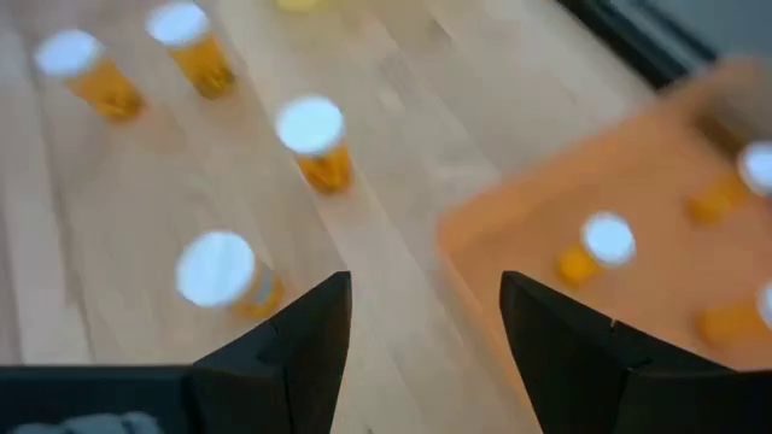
planar end effector move to the white ribbed cap at (x=68, y=53) (m): left 0.265, up 0.071
estimated depth of the white ribbed cap at (x=68, y=53) (m): 0.308
